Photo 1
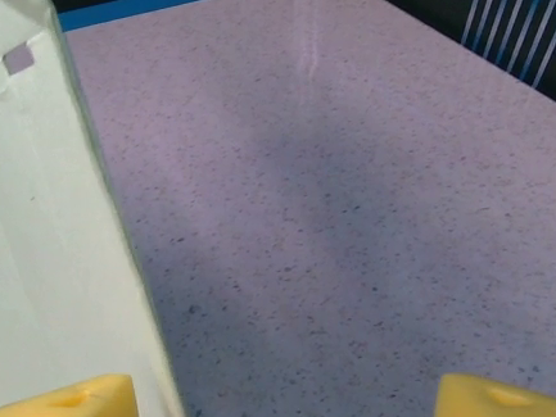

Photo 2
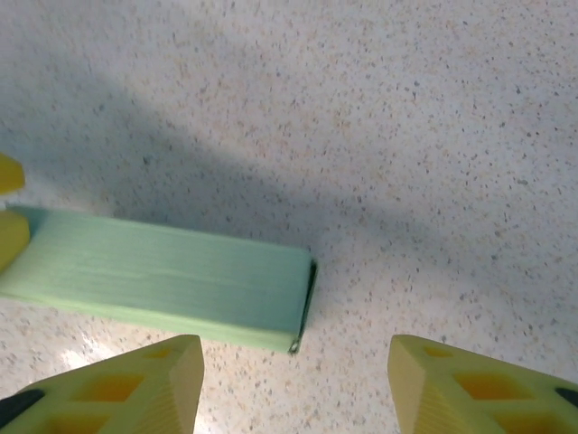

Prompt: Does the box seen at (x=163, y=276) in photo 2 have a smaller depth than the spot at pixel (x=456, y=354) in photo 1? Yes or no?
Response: yes

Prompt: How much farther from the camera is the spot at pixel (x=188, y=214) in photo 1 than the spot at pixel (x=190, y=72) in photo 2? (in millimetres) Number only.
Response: 110

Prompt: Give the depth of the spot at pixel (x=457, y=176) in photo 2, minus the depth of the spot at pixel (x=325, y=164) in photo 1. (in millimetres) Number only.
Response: -184

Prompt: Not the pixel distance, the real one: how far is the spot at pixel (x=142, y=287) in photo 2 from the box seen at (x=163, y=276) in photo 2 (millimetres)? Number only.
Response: 9

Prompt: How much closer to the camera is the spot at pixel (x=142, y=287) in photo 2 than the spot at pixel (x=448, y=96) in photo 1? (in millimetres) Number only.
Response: 377

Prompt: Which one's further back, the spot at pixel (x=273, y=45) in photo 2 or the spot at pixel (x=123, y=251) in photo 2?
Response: spot at pixel (x=273, y=45) in photo 2

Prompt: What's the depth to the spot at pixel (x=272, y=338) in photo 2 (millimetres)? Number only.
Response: 136

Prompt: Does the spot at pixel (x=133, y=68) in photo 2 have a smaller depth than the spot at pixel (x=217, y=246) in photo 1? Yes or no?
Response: yes

